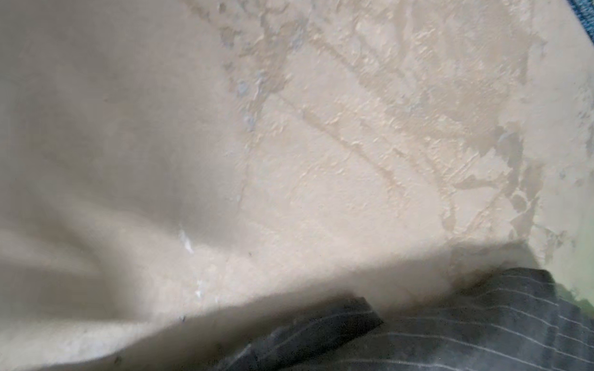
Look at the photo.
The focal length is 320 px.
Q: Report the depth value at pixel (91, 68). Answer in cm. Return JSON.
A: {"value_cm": 8.2}
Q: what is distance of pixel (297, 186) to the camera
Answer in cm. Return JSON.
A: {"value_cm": 13.2}
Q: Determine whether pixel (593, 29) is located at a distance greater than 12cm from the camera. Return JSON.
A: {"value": true}
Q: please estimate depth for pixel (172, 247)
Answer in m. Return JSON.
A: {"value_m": 0.102}
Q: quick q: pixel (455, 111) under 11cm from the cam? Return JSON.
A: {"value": false}
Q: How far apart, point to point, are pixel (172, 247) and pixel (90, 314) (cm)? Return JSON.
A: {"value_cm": 3.3}
